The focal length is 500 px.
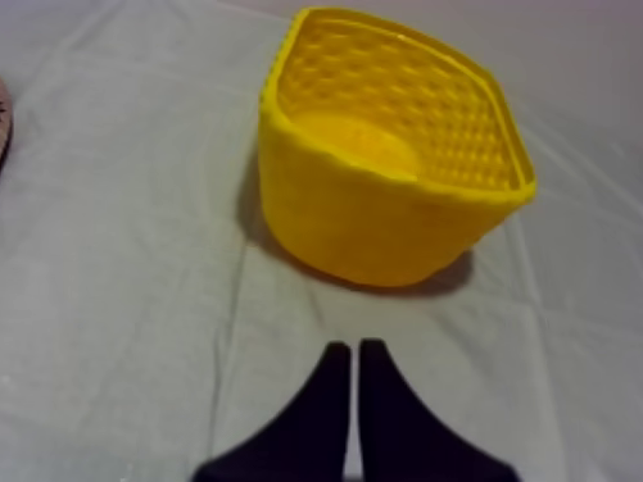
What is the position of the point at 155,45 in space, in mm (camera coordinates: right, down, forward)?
(-171, -196, 459)

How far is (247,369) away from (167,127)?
8.43 inches

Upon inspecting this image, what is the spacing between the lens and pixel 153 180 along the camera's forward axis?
0.337 metres

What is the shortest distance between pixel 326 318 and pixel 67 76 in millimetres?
316

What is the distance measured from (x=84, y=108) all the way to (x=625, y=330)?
0.498m

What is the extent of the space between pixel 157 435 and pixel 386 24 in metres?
0.342

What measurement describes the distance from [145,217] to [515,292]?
276 millimetres

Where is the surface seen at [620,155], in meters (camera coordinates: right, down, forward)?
(0.418, -0.122, 0.604)

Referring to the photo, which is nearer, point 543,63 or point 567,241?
point 567,241

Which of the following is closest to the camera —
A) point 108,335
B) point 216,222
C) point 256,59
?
point 108,335

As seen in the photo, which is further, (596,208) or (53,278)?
(596,208)

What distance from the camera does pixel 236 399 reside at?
251 millimetres

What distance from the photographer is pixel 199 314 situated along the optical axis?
0.916 feet

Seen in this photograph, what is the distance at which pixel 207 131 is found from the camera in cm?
38.8

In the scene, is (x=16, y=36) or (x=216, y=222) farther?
(x=16, y=36)

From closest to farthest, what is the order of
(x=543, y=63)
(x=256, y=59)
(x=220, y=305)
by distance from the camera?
(x=220, y=305) → (x=256, y=59) → (x=543, y=63)

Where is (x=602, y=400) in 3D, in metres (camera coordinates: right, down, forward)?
(0.207, 0.120, 0.315)

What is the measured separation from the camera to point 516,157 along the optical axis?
0.311 m

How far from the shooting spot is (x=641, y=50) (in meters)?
0.546

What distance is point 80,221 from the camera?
0.297 m

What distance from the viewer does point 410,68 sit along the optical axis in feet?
1.316

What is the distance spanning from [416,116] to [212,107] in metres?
0.177

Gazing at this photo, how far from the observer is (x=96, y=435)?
0.215m
